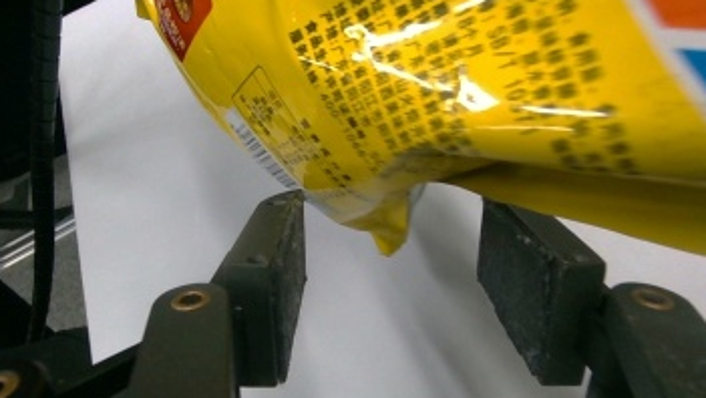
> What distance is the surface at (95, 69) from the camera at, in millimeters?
Roughly 287mm from the viewpoint.
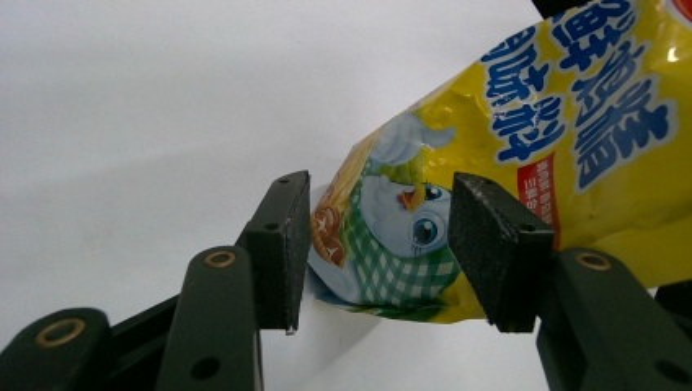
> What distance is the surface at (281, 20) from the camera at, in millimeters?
Roughly 247mm from the viewpoint.
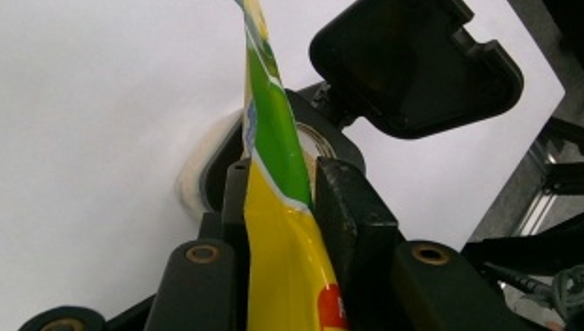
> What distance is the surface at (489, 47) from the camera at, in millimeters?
Roughly 157mm from the viewpoint.
